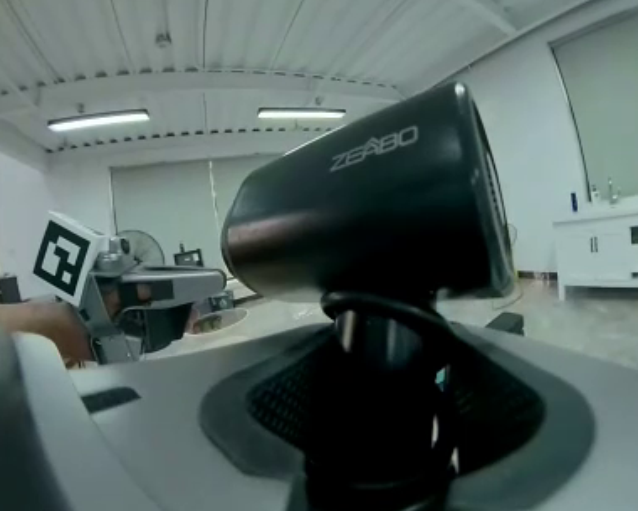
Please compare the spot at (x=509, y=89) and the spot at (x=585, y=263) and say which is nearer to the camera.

the spot at (x=585, y=263)

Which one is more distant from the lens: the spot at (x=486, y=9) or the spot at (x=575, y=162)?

the spot at (x=575, y=162)

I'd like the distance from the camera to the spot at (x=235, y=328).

7.5 ft

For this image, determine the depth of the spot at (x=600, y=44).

2.7 ft

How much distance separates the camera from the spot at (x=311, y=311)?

11.0 ft

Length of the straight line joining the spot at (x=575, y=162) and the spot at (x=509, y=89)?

3.6 ft

